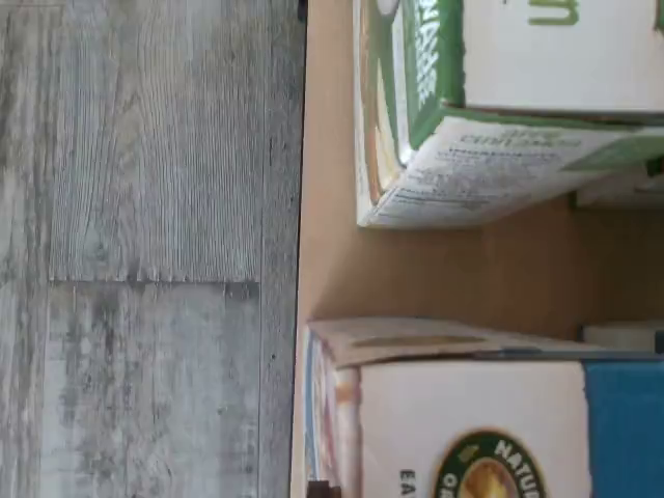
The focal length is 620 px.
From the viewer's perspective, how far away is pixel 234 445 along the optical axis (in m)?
0.388

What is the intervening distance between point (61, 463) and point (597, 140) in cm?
37.0

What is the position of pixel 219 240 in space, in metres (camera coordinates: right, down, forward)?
(-0.077, -0.013, 0.397)

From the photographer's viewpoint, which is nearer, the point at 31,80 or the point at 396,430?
the point at 396,430

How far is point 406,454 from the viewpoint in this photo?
113mm

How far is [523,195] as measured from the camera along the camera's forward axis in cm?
20.5

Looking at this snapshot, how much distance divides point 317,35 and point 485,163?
0.653ft

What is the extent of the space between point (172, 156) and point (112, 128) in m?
0.042

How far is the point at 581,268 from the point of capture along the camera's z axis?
321 mm

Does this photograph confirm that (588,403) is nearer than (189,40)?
Yes

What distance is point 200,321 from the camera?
1.289ft

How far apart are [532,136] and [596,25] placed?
0.076 feet

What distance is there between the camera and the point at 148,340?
391 mm

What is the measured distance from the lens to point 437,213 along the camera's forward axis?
9.77 inches

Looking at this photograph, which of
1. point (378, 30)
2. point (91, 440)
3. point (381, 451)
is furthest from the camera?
point (91, 440)

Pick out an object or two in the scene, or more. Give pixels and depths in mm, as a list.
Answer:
- green-and-white carton (498, 114): 120 mm
- white carton (467, 414): 114 mm

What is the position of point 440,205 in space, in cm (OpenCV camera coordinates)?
(3.6, -2.0, 22.7)

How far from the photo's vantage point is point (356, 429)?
114mm
